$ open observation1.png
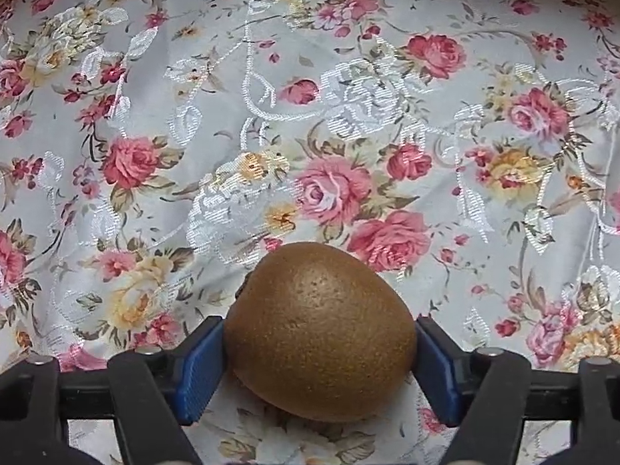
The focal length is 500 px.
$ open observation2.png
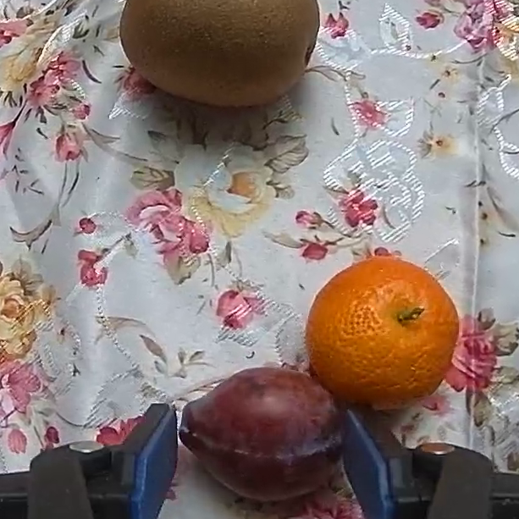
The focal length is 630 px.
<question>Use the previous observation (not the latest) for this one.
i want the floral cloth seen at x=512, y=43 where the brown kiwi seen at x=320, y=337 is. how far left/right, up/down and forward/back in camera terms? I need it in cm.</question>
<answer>9.0 cm to the left; 11.4 cm down; 7.6 cm back</answer>
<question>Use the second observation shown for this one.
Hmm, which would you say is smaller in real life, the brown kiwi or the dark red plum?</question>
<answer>The dark red plum</answer>
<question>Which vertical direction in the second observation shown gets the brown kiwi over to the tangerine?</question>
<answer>Down</answer>
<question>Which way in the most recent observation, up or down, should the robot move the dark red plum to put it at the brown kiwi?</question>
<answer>Up</answer>
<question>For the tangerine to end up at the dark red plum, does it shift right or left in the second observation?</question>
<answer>Left</answer>
